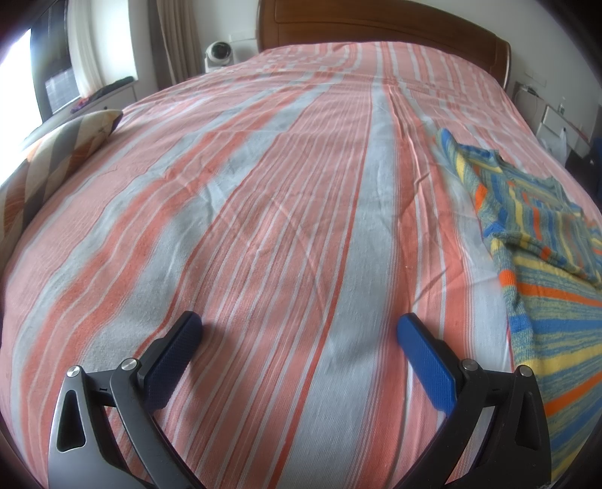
What's the length of the vector from the spot at pixel (425, 134) to the spot at pixel (476, 131)?
Options: 0.203 m | 0.332 m | 0.891 m | 0.544 m
0.203 m
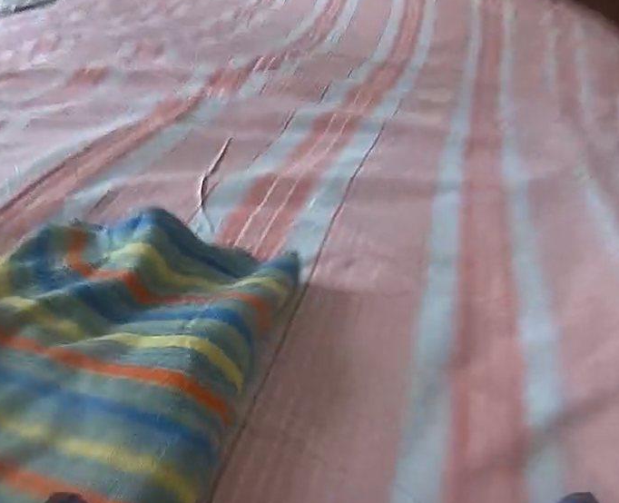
What's the length of the vector from the spot at pixel (286, 112) to the spot at pixel (426, 1)?
Options: 0.252 m | 0.775 m | 0.533 m | 0.366 m
0.775 m
